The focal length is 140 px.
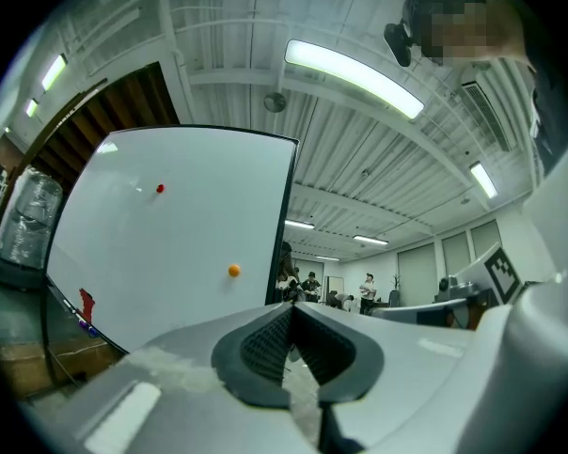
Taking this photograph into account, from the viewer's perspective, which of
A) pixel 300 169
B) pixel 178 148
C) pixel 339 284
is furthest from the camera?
pixel 339 284

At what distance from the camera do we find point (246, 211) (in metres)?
0.396

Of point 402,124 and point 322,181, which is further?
point 322,181

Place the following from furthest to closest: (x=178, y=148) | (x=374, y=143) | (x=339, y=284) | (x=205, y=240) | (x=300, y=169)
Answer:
(x=339, y=284)
(x=300, y=169)
(x=374, y=143)
(x=178, y=148)
(x=205, y=240)

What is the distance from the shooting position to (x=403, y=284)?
359.2 centimetres

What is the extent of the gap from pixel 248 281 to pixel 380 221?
12.535 ft

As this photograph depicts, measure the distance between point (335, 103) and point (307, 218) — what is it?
9.195ft

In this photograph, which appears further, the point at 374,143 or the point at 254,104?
the point at 374,143

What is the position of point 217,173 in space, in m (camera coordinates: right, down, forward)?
(-0.217, -0.175, 0.424)

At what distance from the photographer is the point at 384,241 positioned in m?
3.491

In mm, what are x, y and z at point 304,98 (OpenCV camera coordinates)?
(209, -1373, 1194)

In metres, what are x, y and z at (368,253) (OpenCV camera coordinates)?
(3.072, 0.963, 4.675)

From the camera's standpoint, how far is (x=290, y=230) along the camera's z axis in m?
4.129

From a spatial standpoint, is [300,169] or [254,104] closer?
[254,104]

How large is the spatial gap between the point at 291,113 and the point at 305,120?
189 mm

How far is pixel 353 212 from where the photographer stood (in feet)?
10.201

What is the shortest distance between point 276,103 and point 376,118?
0.993 meters

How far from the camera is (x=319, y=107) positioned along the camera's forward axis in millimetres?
1263

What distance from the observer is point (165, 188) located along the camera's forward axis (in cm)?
37.8

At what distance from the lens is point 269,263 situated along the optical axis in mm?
359

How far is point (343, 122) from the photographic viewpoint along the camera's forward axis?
1378 mm

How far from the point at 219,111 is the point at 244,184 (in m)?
1.765

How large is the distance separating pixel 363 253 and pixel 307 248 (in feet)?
7.127
